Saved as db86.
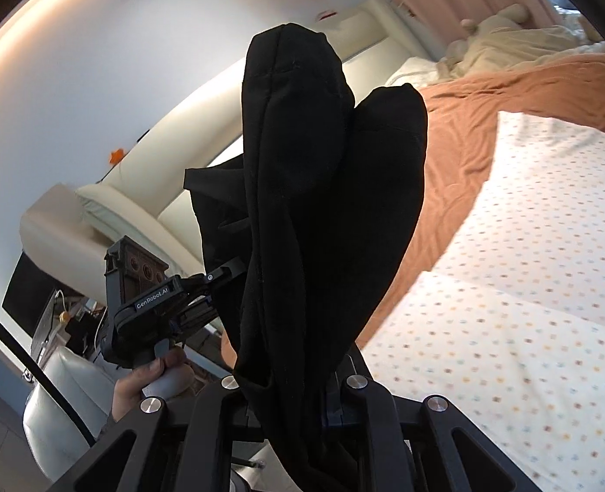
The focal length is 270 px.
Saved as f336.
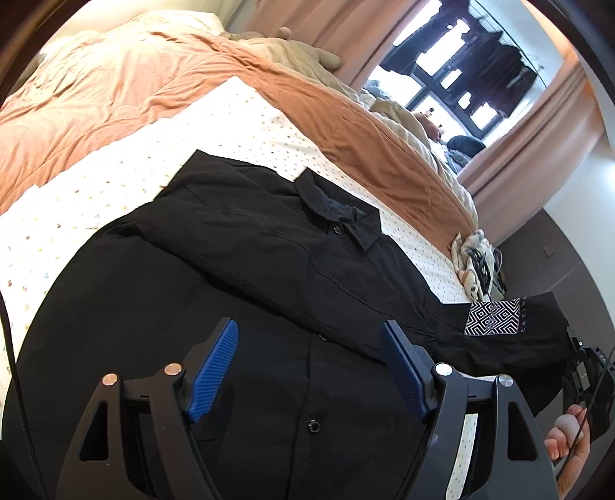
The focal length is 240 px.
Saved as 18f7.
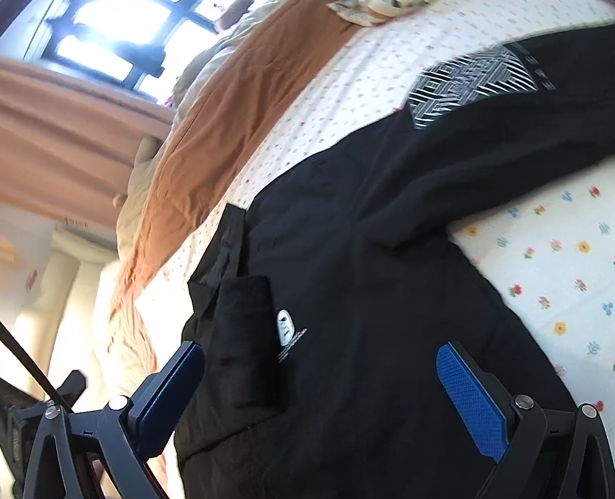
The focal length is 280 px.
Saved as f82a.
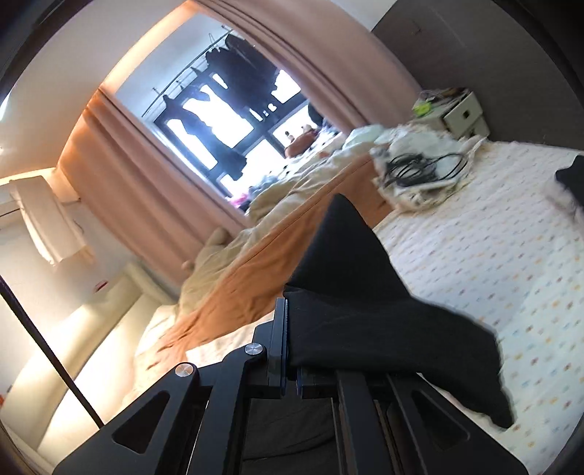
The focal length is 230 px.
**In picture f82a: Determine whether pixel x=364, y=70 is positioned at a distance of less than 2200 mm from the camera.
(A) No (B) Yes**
B

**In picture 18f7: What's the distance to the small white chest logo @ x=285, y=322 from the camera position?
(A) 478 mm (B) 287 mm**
B

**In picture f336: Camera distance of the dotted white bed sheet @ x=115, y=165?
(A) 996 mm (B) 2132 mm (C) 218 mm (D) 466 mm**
C

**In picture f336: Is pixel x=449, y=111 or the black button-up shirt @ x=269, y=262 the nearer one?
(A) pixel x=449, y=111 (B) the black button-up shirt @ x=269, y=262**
B

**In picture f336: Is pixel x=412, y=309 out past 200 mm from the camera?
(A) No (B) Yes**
B

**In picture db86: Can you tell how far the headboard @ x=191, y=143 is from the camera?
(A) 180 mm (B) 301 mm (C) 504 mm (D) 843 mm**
D

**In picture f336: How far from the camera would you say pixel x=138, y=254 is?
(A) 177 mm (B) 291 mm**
A

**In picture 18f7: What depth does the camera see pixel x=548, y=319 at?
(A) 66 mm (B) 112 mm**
B

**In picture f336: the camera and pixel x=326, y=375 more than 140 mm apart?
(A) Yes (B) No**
A

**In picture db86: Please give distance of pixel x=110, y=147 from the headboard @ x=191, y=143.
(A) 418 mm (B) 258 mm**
A

